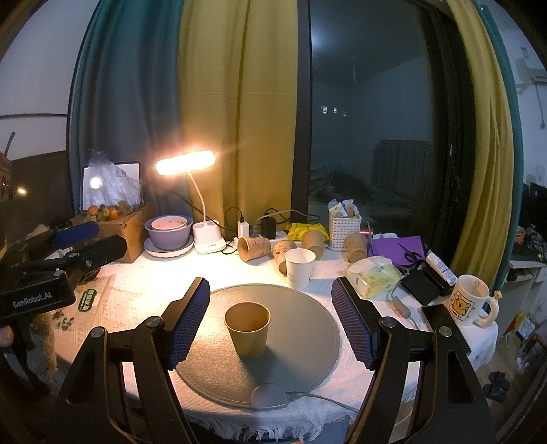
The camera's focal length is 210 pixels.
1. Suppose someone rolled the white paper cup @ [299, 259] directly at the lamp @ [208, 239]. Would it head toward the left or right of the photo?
Left.
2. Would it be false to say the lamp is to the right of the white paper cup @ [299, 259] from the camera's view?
Yes.
